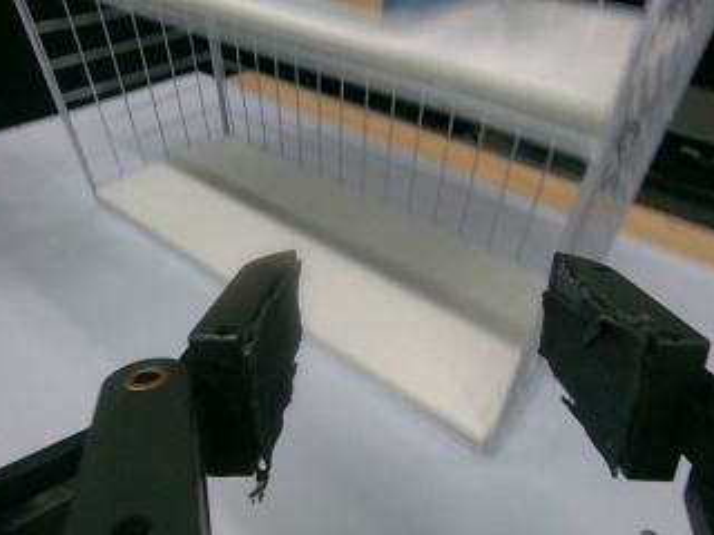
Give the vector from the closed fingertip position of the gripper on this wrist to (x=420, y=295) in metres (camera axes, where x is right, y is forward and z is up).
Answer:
(0.033, 0.235, -0.014)

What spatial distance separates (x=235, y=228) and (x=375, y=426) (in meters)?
0.205

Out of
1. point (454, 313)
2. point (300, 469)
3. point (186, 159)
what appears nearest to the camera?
point (300, 469)

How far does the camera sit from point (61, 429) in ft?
0.909

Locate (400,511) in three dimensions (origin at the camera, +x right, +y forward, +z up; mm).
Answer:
(22, 247, -125)

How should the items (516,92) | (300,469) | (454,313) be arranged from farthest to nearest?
(454,313) > (300,469) > (516,92)

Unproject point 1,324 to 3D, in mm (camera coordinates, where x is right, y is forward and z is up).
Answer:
(-241, 335, -39)

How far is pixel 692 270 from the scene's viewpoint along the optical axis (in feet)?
1.300

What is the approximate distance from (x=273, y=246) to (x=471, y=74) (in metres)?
0.238

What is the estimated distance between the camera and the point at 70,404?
29.0 centimetres

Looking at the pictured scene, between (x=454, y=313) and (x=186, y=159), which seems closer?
(x=454, y=313)

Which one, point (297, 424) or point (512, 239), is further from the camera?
point (512, 239)

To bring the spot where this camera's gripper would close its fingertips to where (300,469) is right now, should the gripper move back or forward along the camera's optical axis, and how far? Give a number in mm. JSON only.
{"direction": "forward", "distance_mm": 151}

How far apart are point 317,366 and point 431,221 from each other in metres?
0.171

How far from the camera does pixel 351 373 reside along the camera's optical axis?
0.310 metres

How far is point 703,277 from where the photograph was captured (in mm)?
390

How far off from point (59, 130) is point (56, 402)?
1.267 ft

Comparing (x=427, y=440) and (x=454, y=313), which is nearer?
(x=427, y=440)

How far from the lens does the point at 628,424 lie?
0.072 meters

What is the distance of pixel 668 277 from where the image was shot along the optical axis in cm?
38.9

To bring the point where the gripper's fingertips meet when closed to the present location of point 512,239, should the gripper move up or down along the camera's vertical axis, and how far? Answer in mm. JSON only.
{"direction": "up", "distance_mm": 30}

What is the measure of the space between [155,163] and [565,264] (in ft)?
1.544

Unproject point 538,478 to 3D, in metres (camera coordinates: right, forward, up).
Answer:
(0.099, 0.260, -0.115)

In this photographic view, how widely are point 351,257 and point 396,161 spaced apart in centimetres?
16.7

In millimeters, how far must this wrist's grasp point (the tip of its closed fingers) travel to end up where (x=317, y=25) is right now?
167

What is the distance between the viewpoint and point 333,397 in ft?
0.974

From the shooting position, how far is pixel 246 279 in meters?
0.088
